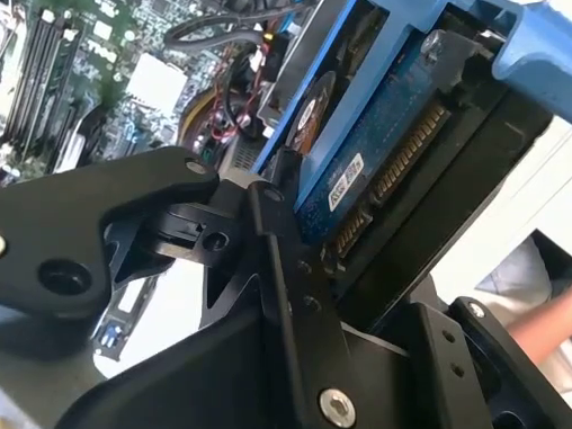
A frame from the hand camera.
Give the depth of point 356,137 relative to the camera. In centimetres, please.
12.1

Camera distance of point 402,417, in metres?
0.079

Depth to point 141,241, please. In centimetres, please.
10.4

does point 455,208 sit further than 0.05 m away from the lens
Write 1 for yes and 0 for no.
1

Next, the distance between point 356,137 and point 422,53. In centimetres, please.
2.8

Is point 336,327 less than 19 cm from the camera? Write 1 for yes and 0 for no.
1

